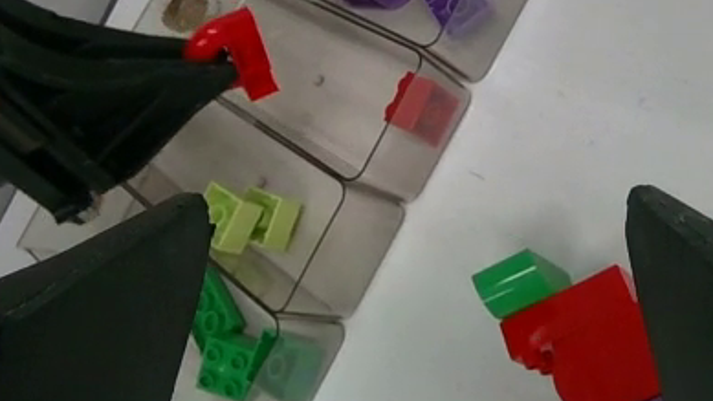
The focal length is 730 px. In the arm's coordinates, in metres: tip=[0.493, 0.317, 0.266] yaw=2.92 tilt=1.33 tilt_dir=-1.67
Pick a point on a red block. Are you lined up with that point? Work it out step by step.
Red block: pixel (581, 335)
Spot straight below the gripper: (662, 330)
Error right in the image ≈ -0.028 m
Error up in the image ≈ -0.004 m
Image right, in the arm's axes = (cos(yaw), sin(yaw)) = (cos(2.92), sin(2.92)) = (-0.976, 0.220)
Image up, in the arm's axes = (-sin(yaw), cos(yaw)) = (-0.220, -0.976)
Move = error right · image right + error up · image up = -0.028 · (-0.976, 0.220) + (-0.004) · (-0.220, -0.976) = (0.028, -0.002) m
Target = tip + move = (0.493, 0.317) + (0.028, -0.002) = (0.521, 0.315) m
Length of the move = √(0.028² + (-0.002)²) = 0.028 m
Lined up (within 0.02 m)? 0.028 ≥ 0.02, so no
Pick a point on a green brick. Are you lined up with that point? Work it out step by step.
Green brick: pixel (525, 279)
Spot straight below the gripper: (662, 330)
Error right in the image ≈ -0.050 m
Error up in the image ≈ 0.022 m
Image right, in the arm's axes = (cos(yaw), sin(yaw)) = (cos(2.92), sin(2.92)) = (-0.976, 0.220)
Image up, in the arm's axes = (-sin(yaw), cos(yaw)) = (-0.220, -0.976)
Move = error right · image right + error up · image up = -0.050 · (-0.976, 0.220) + 0.022 · (-0.220, -0.976) = (0.044, -0.032) m
Target = tip + move = (0.493, 0.317) + (0.044, -0.032) = (0.537, 0.285) m
Length of the move = √(0.044² + (-0.032)²) = 0.054 m
Lined up (within 0.02 m)? 0.054 ≥ 0.02, so no
